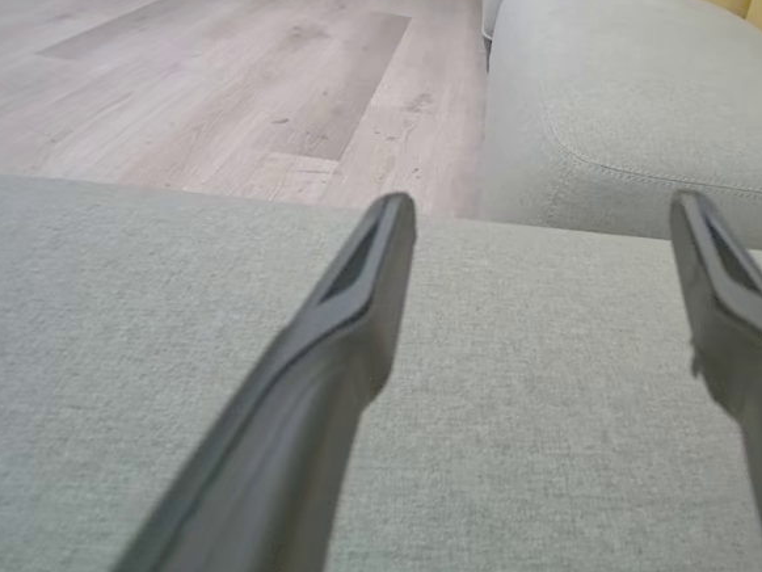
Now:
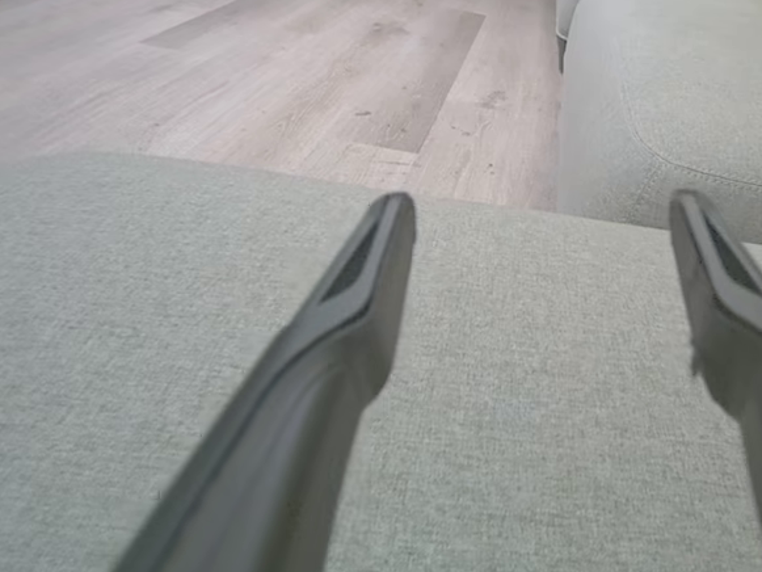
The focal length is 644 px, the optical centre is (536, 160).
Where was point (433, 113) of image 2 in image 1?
[355, 118]
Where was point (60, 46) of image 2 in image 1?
out of view
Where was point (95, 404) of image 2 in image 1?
out of view
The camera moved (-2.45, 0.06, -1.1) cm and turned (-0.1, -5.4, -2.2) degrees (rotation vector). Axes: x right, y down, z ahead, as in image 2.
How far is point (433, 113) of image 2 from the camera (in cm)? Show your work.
Match in image 1: (355, 118)
Lens distortion: small
With the camera's turn undone = (355, 118) rotated by (0.1, 5.4, 2.2) degrees = (421, 112)
Disparity in x = 421 - 433 = -12 px
Pixels from centre = 421 - 536 = -115 px
Depth = (focal length · move right - pixels from centre · move ahead) / disparity = (644 · (-2.45) - (-115) · (-1.1)) / (-12) = (-1577.8 - 126.5) / (-12) = -1704.3 / (-12) = 142.0 cm
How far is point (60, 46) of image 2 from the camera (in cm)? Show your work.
Match in image 1: out of view, so can't triangulate
Depth by eye ≈ 134.9 cm
